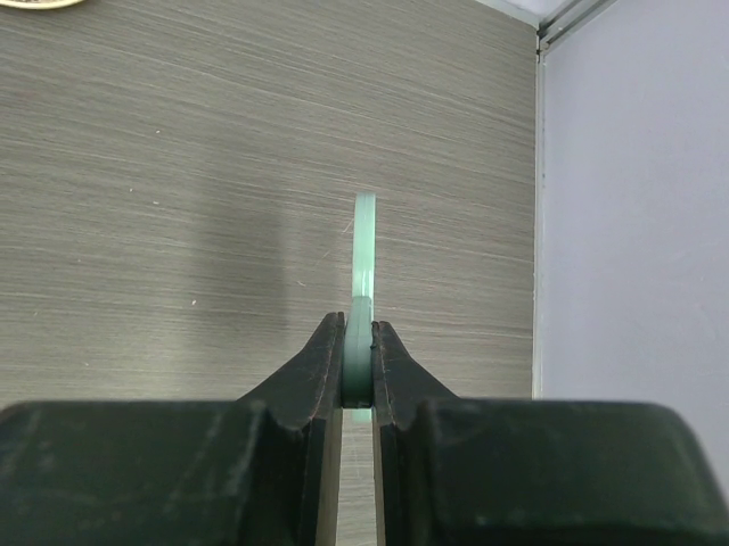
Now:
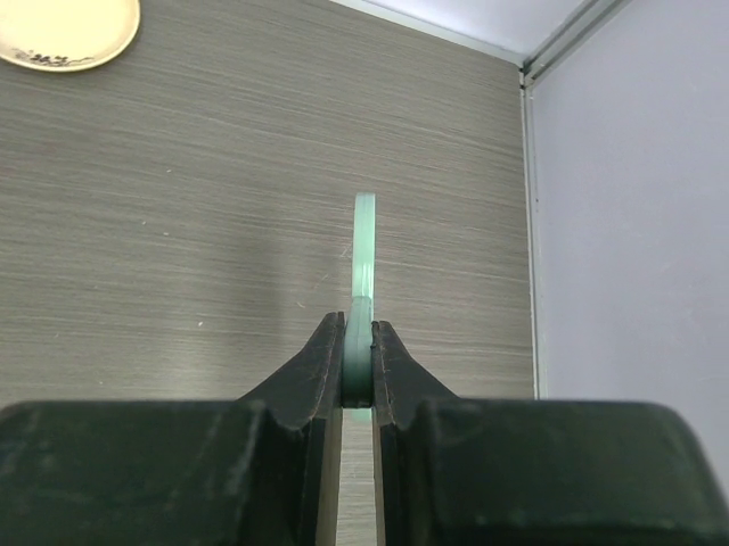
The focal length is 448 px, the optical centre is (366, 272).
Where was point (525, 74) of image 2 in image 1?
[541, 38]
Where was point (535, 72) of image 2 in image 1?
[552, 36]
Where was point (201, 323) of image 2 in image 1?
[194, 301]
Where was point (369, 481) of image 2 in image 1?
[367, 464]
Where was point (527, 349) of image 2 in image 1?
[529, 332]
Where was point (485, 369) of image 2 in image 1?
[486, 351]
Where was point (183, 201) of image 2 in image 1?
[175, 167]
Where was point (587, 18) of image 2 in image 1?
out of view
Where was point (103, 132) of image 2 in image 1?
[81, 84]
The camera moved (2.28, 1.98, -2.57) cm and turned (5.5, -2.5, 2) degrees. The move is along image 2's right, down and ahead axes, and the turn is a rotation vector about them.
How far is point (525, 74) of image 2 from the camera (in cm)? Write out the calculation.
Same point in image 1: (541, 38)
Lens distortion: small
With the camera's turn undone = (541, 38) rotated by (-5.5, 2.5, -2) degrees = (548, 81)
Parallax in x = 548 − 525 = 23 px
Pixels from centre = 548 − 366 = 182 px
Depth = (focal length × move right − pixels from centre × move ahead) ÷ parallax = (448 × 2.28 − 182 × (-2.57)) ÷ 23 = (1021.44 − (-467.74)) ÷ 23 = 1489.18 ÷ 23 = 64.7 cm
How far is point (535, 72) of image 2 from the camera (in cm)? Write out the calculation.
Same point in image 1: (552, 36)
Lens distortion: small
With the camera's turn undone = (552, 36) rotated by (-5.5, 2.5, -2) degrees = (559, 78)
Parallax in x = 559 − 535 = 24 px
Pixels from centre = 559 − 366 = 193 px
Depth = (focal length × move right − pixels from centre × move ahead) ÷ parallax = (448 × 2.28 − 193 × (-2.57)) ÷ 24 = (1021.44 − (-496.01)) ÷ 24 = 1517.45 ÷ 24 = 63.2 cm
